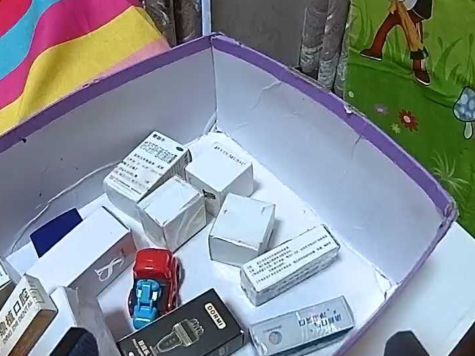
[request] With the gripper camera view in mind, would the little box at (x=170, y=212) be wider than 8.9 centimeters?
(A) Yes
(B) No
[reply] (B) No
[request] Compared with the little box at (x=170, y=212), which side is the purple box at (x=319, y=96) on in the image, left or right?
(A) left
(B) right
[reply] (B) right
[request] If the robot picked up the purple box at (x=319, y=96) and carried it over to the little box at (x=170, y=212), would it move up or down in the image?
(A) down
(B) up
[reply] (A) down
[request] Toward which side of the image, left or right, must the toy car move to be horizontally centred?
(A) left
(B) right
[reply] (B) right
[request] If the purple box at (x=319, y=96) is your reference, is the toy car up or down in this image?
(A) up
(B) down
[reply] (B) down
